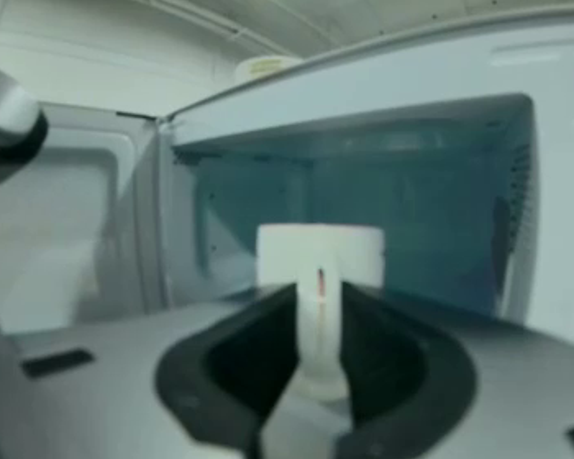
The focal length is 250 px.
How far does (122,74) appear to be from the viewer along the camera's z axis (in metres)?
2.079

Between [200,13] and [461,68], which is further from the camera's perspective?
[200,13]

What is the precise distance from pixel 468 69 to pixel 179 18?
360.9 cm

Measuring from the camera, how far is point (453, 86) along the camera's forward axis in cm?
7.6

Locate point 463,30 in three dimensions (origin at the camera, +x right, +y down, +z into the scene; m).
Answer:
(0.070, -0.076, 0.061)

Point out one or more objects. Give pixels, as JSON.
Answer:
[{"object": "small white cup", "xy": [317, 251]}]

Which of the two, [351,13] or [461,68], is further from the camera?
[351,13]

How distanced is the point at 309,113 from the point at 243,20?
12.064ft

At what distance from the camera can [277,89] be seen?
135mm

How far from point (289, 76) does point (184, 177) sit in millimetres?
192

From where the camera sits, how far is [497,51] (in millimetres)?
58

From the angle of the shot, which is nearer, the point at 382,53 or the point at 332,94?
the point at 382,53

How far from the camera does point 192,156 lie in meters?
0.276

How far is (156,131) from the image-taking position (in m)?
0.229

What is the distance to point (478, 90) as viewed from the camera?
0.070 meters

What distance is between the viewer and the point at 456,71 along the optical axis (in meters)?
0.072

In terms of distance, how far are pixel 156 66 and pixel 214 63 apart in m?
0.763

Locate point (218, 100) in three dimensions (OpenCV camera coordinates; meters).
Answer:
(-0.056, -0.098, 0.175)
